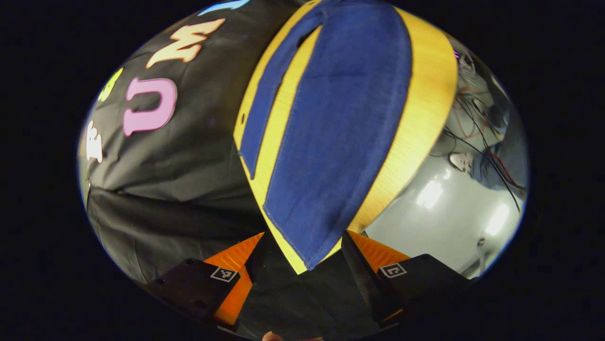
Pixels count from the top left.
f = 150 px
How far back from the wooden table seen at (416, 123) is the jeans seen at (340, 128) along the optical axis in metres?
0.072
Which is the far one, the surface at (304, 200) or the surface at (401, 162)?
surface at (304, 200)
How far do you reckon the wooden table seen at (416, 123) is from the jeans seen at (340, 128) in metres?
0.093
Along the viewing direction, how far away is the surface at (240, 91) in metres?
0.571
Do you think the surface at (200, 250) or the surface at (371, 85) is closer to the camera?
surface at (371, 85)
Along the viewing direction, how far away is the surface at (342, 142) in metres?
0.172
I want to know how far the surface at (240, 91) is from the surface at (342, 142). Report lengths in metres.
0.658
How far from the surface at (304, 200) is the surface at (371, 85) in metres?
0.204
